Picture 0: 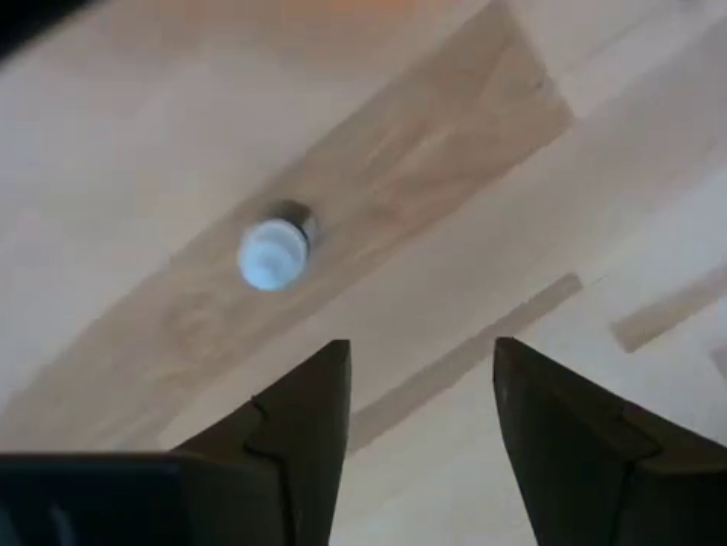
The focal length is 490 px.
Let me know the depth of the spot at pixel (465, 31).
About 15.3 cm.
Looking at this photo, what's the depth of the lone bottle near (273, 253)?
About 13.8 cm.
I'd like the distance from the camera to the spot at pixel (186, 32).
About 15.5 cm.
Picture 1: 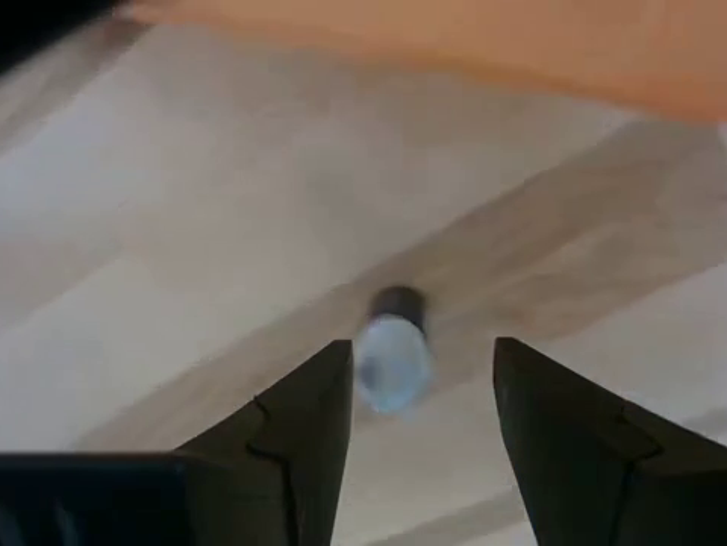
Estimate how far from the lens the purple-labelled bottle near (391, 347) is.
About 12.8 cm.
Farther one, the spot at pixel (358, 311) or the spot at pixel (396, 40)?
The spot at pixel (358, 311).
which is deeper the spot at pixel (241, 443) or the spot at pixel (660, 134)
The spot at pixel (660, 134).
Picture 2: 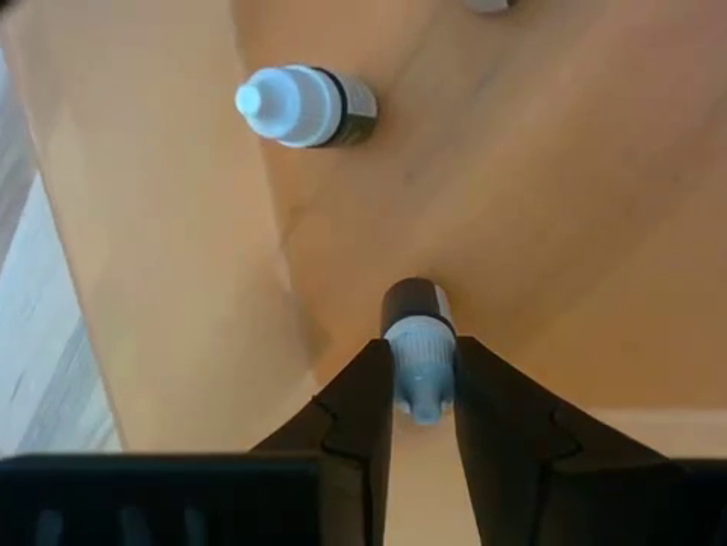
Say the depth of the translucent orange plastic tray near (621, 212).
About 12.2 cm.
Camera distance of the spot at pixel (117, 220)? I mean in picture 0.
About 17.6 cm.
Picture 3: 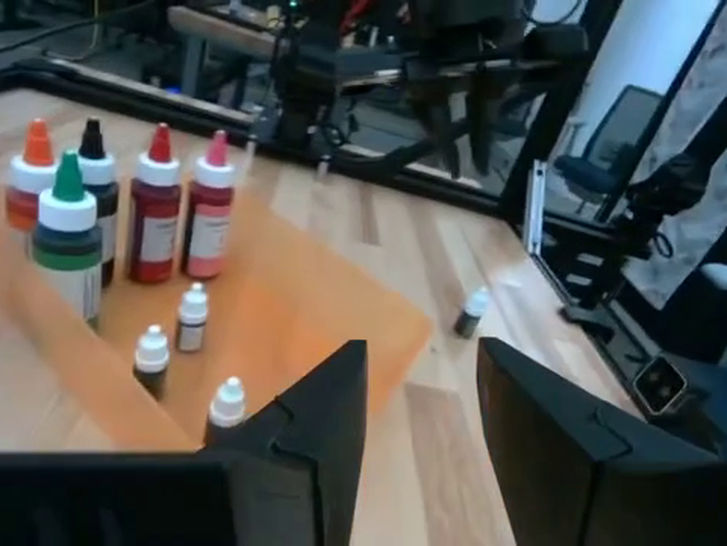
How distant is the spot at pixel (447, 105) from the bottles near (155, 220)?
About 23.6 cm.
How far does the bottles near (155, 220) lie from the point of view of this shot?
About 36.9 cm.
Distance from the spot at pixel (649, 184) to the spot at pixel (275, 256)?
About 72.0 cm.
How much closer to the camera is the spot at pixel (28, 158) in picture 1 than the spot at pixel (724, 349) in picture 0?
2.6 cm.
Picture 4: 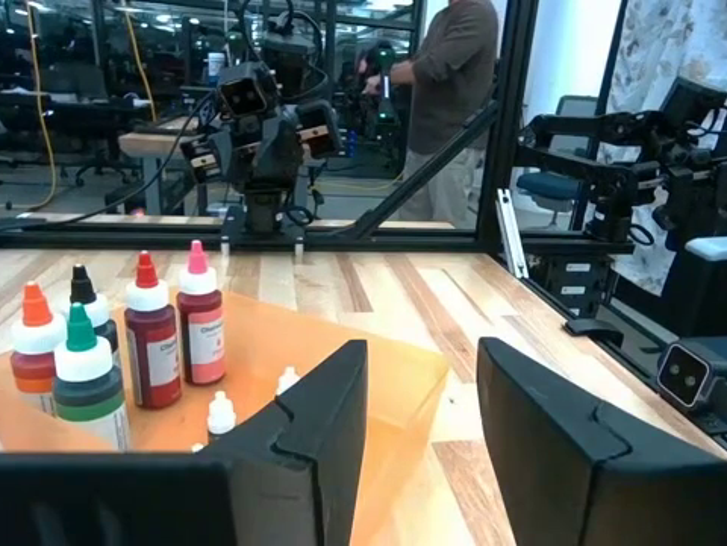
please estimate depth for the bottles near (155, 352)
About 37.2 cm.
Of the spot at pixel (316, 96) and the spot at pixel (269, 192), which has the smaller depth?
The spot at pixel (316, 96).
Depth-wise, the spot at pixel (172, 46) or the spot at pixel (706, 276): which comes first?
The spot at pixel (706, 276).
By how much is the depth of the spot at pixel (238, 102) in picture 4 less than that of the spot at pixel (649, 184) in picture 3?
26.3 cm.
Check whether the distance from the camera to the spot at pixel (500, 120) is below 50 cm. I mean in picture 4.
Nope.
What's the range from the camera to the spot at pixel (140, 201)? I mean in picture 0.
About 17.3 cm.
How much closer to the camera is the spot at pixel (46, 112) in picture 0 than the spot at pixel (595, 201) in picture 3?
328.6 cm.
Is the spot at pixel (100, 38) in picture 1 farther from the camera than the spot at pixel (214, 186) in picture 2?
Nope.
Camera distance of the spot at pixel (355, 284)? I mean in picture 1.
About 15.5 cm.
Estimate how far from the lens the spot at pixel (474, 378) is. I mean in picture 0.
About 19.6 cm.
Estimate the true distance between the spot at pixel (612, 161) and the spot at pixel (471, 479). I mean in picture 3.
About 391.0 cm.
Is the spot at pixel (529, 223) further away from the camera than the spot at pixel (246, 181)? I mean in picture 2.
Nope.
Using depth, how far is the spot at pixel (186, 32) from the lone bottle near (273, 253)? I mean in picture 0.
About 7.8 cm.
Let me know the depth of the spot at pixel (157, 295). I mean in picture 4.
About 36.2 cm.
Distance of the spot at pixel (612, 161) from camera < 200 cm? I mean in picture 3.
Nope.
